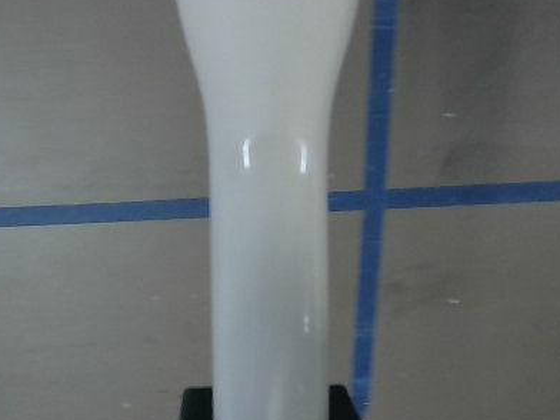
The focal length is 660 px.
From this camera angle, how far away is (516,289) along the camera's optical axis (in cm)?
33.0

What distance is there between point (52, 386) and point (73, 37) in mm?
183

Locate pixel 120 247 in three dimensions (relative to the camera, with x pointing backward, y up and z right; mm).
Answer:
(-304, -18, -74)

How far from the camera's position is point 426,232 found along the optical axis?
31.2 cm

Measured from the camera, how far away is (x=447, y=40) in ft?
0.896

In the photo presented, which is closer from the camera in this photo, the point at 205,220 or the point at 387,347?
the point at 205,220

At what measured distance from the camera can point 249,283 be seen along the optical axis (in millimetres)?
128

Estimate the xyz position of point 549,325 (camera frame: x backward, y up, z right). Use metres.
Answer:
(-0.341, -0.056, 0.131)

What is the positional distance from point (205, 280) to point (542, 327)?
6.59 inches

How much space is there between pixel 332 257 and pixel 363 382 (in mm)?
77

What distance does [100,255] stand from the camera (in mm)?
305

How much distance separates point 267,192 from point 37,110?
18.2 centimetres

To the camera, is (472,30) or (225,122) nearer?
(225,122)

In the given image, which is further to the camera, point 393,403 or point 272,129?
point 393,403

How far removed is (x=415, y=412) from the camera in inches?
14.22

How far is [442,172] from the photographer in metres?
0.299

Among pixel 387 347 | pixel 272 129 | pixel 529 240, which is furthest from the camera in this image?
pixel 387 347

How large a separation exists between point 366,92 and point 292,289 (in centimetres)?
16.8

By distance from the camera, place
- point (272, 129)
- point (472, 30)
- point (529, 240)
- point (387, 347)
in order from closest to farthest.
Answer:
point (272, 129) → point (472, 30) → point (529, 240) → point (387, 347)

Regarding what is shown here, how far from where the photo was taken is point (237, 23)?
0.120 meters

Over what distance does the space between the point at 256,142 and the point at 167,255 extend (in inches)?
7.61

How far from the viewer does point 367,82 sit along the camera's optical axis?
27.8 cm

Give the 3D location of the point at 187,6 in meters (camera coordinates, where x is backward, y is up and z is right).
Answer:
(-0.125, 0.039, -0.018)
